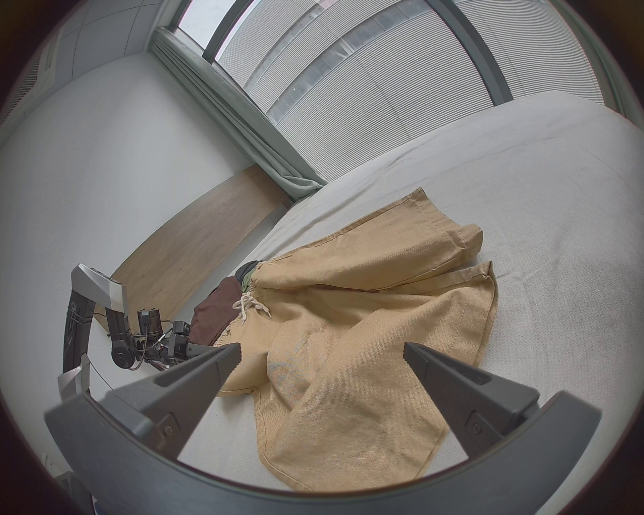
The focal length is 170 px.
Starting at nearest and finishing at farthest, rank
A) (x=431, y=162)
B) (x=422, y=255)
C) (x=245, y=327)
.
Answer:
(x=422, y=255) < (x=245, y=327) < (x=431, y=162)

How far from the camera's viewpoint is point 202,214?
3.003 feet

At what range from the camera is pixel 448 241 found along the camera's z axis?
141 millimetres

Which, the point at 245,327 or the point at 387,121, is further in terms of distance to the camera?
the point at 387,121

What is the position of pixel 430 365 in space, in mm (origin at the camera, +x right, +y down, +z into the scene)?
(49, 48, 62)

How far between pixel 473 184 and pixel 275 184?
133.8 centimetres

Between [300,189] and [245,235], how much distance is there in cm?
50.3

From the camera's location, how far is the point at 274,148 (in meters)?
1.085

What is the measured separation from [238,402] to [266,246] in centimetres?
69.2

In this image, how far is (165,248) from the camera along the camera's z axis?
74.3 cm

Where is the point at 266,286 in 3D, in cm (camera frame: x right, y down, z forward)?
(-10.6, 5.4, 32.8)

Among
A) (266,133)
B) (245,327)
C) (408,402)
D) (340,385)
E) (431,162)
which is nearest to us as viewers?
(408,402)

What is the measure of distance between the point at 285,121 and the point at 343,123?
1.431 feet

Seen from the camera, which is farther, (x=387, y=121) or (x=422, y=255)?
(x=387, y=121)

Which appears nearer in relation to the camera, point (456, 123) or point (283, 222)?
point (456, 123)

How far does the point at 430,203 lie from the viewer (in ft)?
0.849

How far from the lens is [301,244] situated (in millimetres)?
516

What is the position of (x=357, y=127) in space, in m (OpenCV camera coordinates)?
(0.221, -0.796, 0.894)

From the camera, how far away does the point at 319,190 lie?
1.191 m

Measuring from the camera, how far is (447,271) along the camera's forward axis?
0.144 metres

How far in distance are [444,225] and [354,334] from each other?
18.0 centimetres

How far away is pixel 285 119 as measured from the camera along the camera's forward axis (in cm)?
102.5

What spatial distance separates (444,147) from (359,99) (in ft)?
2.322
